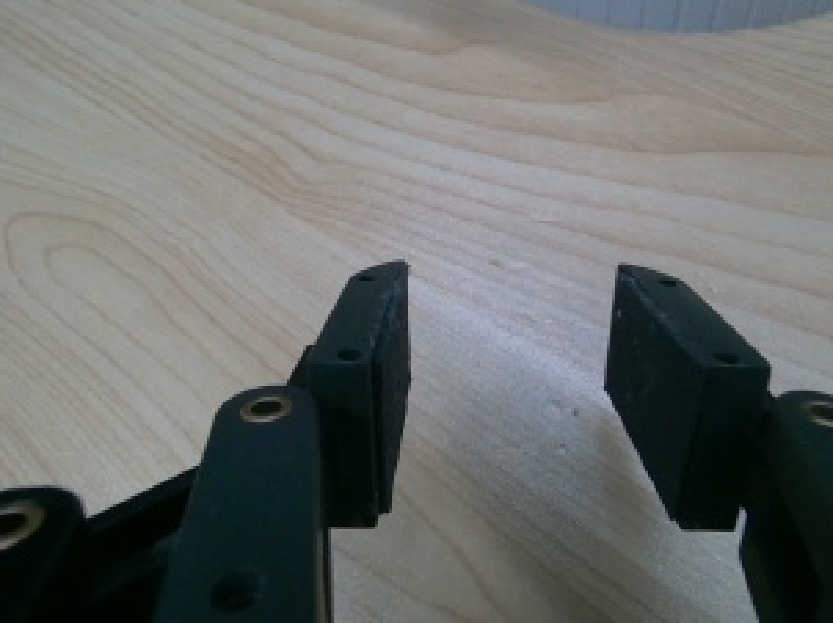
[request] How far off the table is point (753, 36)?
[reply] It's 0.0 centimeters up.
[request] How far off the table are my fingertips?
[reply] I'd estimate 1.6 centimeters.
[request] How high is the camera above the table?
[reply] The camera is at 11.4 centimeters.
